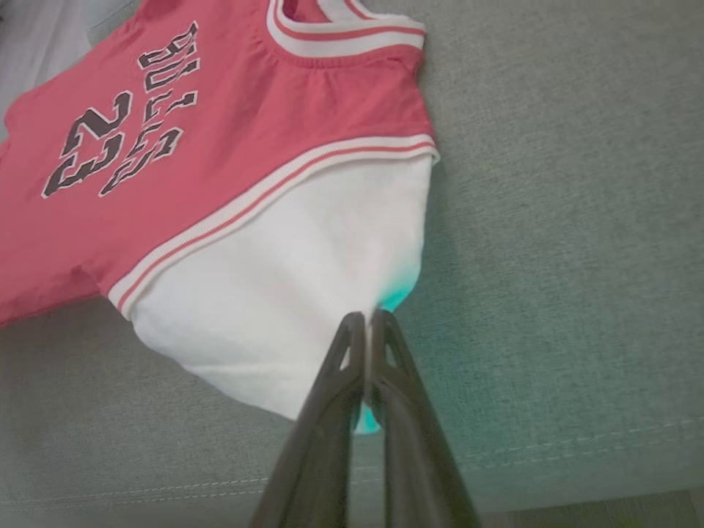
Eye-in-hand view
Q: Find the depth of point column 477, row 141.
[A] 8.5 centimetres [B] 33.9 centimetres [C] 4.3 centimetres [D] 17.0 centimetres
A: [D] 17.0 centimetres
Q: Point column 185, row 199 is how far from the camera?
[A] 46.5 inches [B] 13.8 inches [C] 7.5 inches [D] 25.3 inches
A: [C] 7.5 inches
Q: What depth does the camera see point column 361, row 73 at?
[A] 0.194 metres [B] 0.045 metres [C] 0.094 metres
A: [A] 0.194 metres
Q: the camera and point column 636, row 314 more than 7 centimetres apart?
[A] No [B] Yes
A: [B] Yes
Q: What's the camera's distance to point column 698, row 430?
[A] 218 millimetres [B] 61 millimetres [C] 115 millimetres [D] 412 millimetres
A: [C] 115 millimetres
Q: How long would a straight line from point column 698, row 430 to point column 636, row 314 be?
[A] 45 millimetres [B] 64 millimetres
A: [A] 45 millimetres
